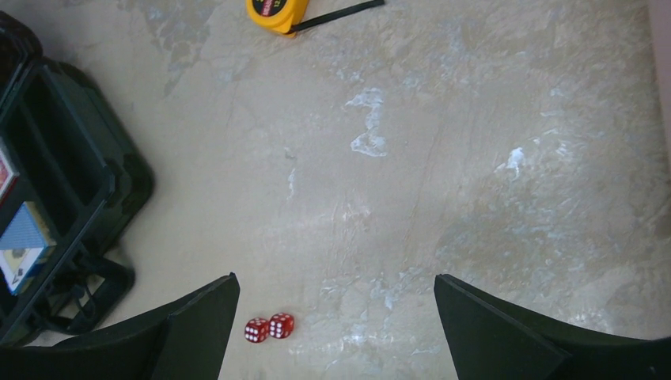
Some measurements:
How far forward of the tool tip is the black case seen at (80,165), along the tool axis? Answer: 22.5cm
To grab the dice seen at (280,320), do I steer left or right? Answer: Left
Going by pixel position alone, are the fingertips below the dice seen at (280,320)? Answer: No
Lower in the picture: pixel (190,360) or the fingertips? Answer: Pixel (190,360)
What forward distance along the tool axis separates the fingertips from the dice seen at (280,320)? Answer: 7.3cm
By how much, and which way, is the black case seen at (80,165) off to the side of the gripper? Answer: Left: 28.9cm
